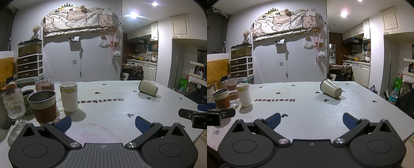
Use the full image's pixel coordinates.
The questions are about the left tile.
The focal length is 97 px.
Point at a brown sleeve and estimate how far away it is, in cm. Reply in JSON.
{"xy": [44, 114], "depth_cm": 20.8}
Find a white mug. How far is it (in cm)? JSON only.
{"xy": [69, 97], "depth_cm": 31.6}
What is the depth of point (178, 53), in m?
1.43
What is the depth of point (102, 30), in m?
1.11
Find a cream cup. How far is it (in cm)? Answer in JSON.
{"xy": [148, 88], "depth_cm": 51.9}
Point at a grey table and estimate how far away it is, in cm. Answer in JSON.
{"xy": [110, 103], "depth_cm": 42.7}
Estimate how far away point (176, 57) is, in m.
1.45
